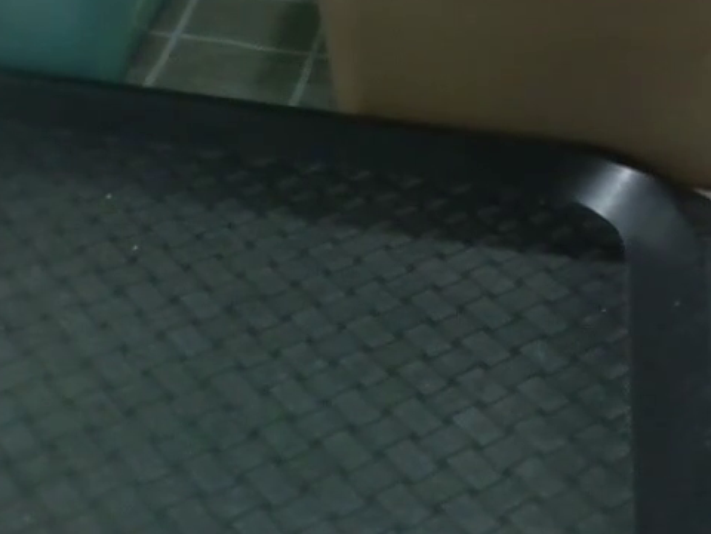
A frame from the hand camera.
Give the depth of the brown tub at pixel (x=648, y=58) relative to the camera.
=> Roughly 37.7 centimetres.
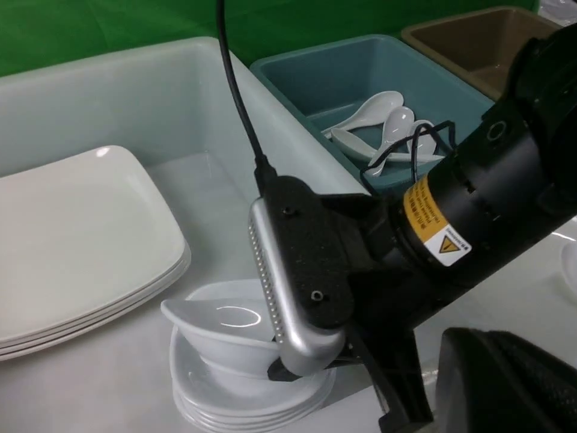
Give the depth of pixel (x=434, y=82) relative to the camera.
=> Roughly 72.4 centimetres.
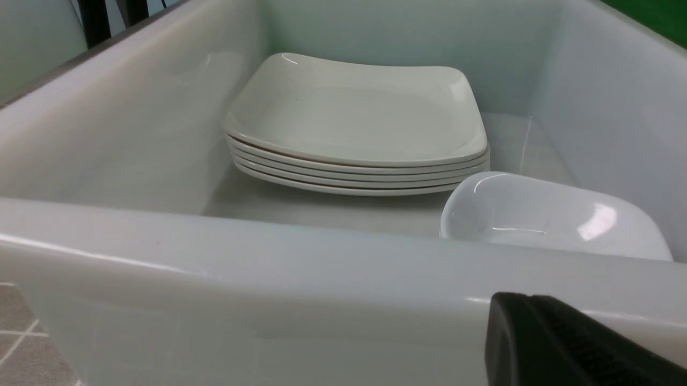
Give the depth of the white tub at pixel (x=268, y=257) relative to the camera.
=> Roughly 14.2 centimetres.
